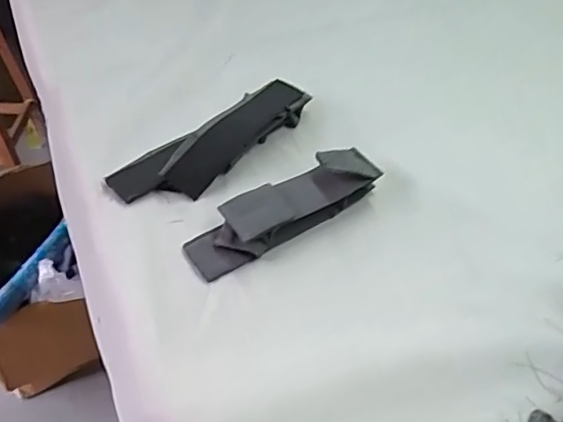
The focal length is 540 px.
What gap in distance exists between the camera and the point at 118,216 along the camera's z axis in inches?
19.33

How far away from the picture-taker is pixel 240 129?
53.9cm

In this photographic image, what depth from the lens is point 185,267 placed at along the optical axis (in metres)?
0.453

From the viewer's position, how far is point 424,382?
0.386m

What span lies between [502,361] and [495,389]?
25 mm

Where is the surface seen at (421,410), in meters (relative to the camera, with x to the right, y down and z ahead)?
(0.096, 0.137, 0.373)

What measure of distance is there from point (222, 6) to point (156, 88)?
8.31 inches

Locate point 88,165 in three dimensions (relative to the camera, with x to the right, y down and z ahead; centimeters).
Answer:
(-19.6, -4.6, 55.2)

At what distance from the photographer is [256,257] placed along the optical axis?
460 mm

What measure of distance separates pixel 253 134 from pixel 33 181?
875 mm

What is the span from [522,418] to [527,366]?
42mm

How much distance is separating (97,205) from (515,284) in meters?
0.374

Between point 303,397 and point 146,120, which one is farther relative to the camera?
point 146,120

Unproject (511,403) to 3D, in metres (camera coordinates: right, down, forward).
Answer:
(0.161, 0.135, 0.381)

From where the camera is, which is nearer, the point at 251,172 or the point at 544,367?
the point at 544,367

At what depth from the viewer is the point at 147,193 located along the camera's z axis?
1.664 feet

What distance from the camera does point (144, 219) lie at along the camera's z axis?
19.24 inches

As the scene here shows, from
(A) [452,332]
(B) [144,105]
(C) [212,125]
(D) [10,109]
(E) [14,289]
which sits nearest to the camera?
(A) [452,332]

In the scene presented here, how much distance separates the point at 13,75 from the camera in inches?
61.96

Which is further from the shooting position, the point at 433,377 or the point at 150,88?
the point at 150,88

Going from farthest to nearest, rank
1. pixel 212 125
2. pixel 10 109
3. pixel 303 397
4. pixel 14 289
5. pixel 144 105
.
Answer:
pixel 10 109
pixel 14 289
pixel 144 105
pixel 212 125
pixel 303 397

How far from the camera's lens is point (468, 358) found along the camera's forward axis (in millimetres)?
401

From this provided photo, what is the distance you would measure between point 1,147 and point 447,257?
138.6cm
